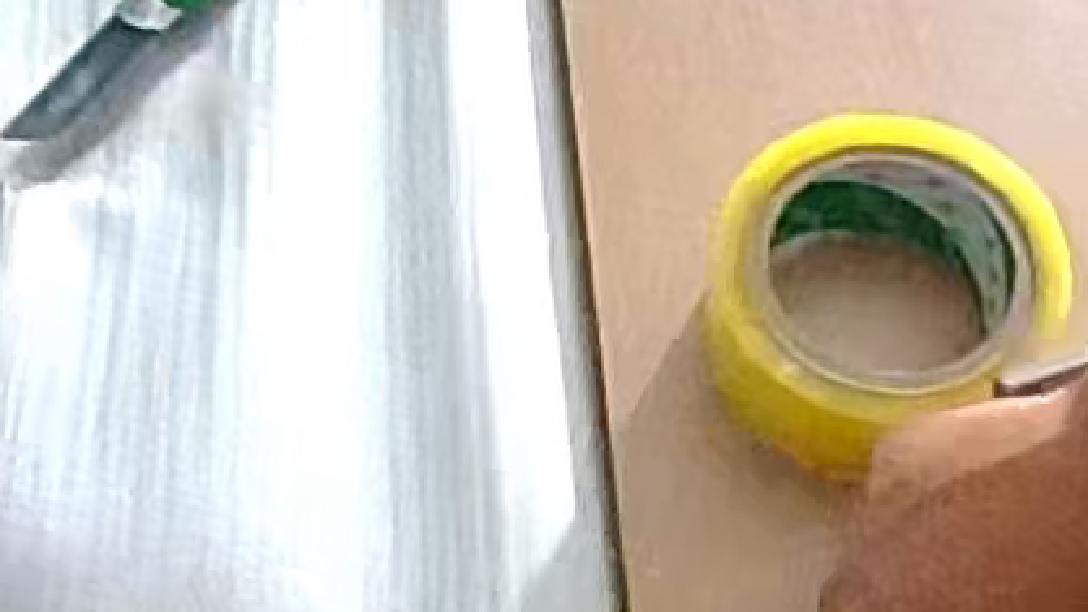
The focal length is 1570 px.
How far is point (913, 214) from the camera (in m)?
0.466
